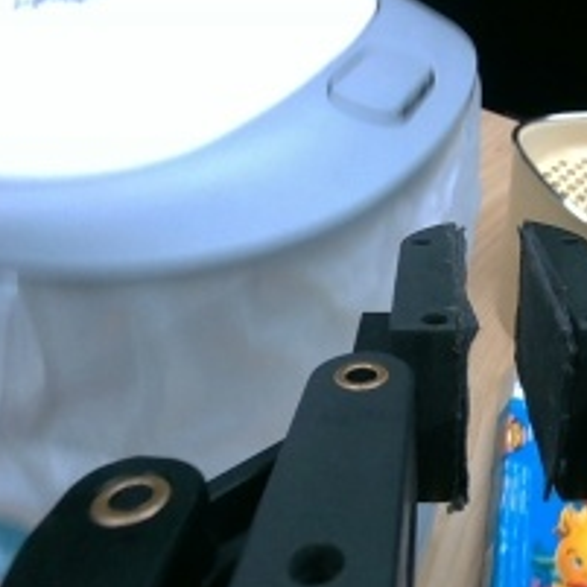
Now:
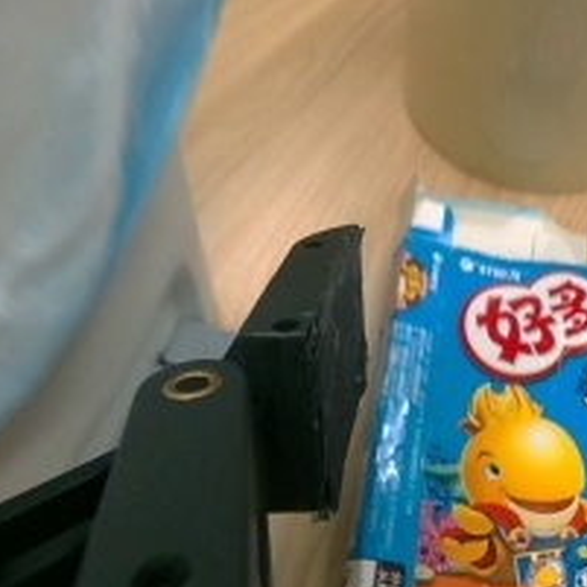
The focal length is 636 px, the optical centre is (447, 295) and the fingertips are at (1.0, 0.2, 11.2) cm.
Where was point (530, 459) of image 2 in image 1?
out of view
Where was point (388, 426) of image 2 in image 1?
[505, 529]
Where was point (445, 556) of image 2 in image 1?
out of view
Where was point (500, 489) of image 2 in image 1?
[584, 574]
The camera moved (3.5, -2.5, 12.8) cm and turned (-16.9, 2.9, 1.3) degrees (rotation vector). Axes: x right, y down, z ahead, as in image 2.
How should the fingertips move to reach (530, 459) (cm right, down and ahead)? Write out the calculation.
In image 1: out of view, so can't triangulate
Depth by eye ≈ 21.9 cm
Right of the camera = (x − centre x) × depth / focal length = (530 − 447) × 21.9 / 636 = 2.9 cm
Down from the camera = (y − centre y) × depth / focal length = (459 − 295) × 21.9 / 636 = 5.6 cm
From the fingertips = (right, down, depth) − fingertips = (2.9, 5.6, 21.9) − (1.0, 0.2, 11.2) = (1.9, 5.4, 10.7) cm
Between the fingers? no
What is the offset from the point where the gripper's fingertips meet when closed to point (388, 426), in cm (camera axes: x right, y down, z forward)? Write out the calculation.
In image 1: (505, 529)
Lens distortion: small
Corrected for the turn = (505, 529) rotated by (16.9, -2.9, -1.3) degrees = (473, 330)
Disparity in y = 330 − 426 = -96 px
Pixels from centre = 330 − 295 = 35 px
Depth = (focal length × move down − pixels from centre × move ahead) / disparity = (636 × (-2.5) − 35 × 12.8) / (-96) = (-1590 − 448) / (-96) = -2038 / (-96) = 21.2 cm
Right of the camera = (x − centre x) × depth / focal length = (388 − 447) × 21.2 / 636 = -2.0 cm
Down from the camera = (y − centre y) × depth / focal length = (426 − 295) × 21.2 / 636 = 4.4 cm
From the fingertips = (right, down, depth) − fingertips = (-2.0, 4.4, 21.2) − (1.0, 0.2, 11.2) = (-3.0, 4.2, 10.0) cm
Between the fingers? no
